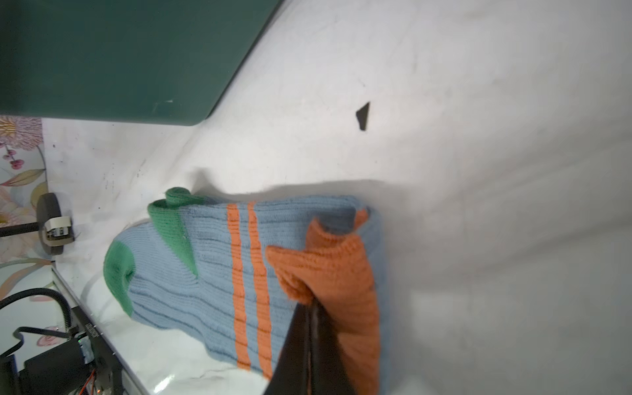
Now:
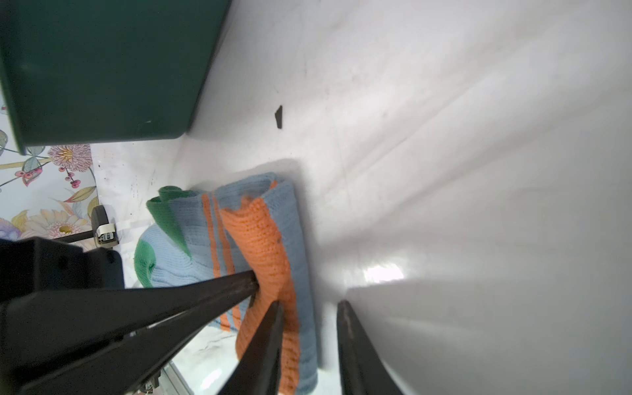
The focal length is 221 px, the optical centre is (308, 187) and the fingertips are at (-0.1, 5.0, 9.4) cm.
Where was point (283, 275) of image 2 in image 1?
[371, 328]
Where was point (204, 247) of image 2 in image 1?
[221, 266]
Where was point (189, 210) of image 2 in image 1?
[205, 221]
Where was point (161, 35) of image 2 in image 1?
out of view
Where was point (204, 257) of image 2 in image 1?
[220, 278]
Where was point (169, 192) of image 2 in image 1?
[179, 197]
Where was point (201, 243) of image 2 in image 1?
[217, 261]
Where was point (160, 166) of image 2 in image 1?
[154, 157]
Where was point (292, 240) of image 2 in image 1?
[384, 286]
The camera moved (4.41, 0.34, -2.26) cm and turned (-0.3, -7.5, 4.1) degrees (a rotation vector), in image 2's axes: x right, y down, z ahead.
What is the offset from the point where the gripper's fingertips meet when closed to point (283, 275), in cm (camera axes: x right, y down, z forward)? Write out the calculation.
Same point in image 1: (371, 328)
Lens distortion: small
Corrected for the turn = (371, 328) rotated by (0.3, 7.5, -4.1) degrees = (414, 327)
Parallax in x = 414 - 283 = 131 px
Pixels from centre = 414 - 308 = 106 px
Depth = (focal length × move right - pixels from centre × move ahead) / parallax = (221 × 4.41 - 106 × (-2.26)) / 131 = (974.61 - (-239.56)) / 131 = 1214.17 / 131 = 9.3 cm
Right of the camera ≈ -1.0 cm
Down from the camera ≈ 3.5 cm
From the fingertips = (right, down, depth) - fingertips = (-1.0, 3.5, 9.3) - (-0.1, 5.0, 9.4) = (-0.9, -1.5, -0.1) cm
Would closing now pinch that exact spot? maybe
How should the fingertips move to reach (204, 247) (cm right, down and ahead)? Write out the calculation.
Same point in image 1: (221, 266)
Lens distortion: small
Corrected for the turn = (221, 266) rotated by (0.3, 7.5, -4.1) degrees = (259, 266)
Parallax in x = 259 - 204 = 55 px
Pixels from centre = 259 - 308 = -49 px
Depth = (focal length × move right - pixels from centre × move ahead) / parallax = (221 × 4.41 - (-49) × (-2.26)) / 55 = (974.61 - 110.74) / 55 = 863.87 / 55 = 15.7 cm
Right of the camera ≈ -7.4 cm
Down from the camera ≈ 4.0 cm
From the fingertips = (right, down, depth) - fingertips = (-7.4, 4.0, 15.7) - (-0.1, 5.0, 9.4) = (-7.3, -1.0, 6.3) cm
Would closing now pinch that exact spot? no
